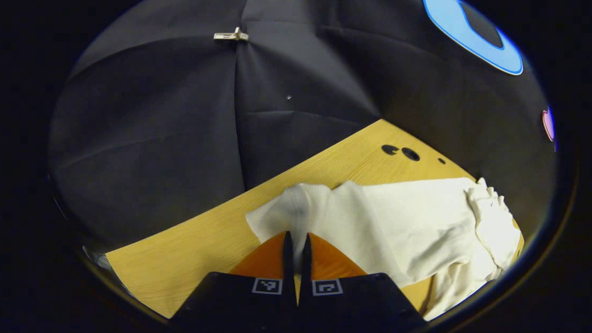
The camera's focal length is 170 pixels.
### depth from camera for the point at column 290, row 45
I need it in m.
0.387

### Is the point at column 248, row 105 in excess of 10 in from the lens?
yes

